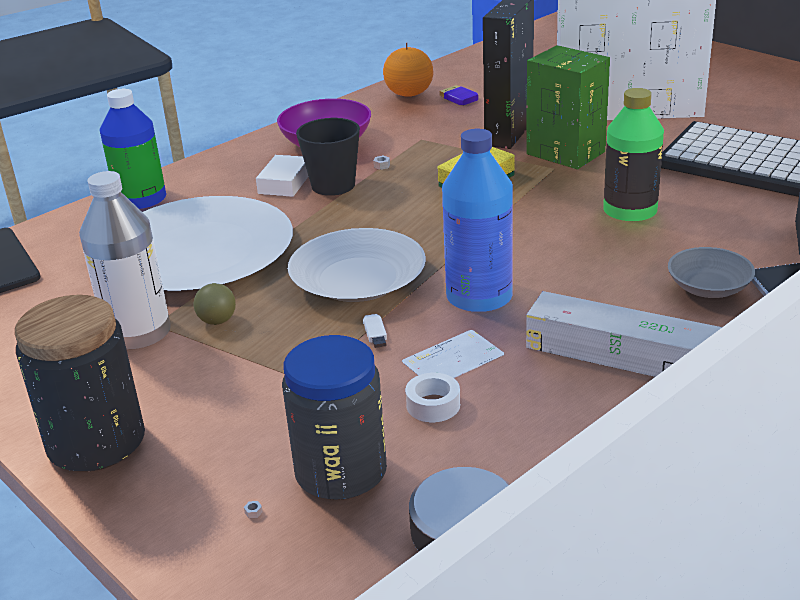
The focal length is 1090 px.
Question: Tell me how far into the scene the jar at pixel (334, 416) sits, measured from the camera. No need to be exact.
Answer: About 84 cm.

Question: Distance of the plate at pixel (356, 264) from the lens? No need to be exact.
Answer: About 120 cm.

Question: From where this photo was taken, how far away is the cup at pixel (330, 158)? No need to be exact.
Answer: About 132 cm.

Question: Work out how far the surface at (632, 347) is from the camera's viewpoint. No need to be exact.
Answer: About 100 cm.

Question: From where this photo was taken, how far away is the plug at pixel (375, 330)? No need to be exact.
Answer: About 109 cm.

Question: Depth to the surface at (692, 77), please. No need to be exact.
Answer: About 147 cm.

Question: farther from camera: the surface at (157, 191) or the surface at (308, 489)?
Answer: The surface at (157, 191).

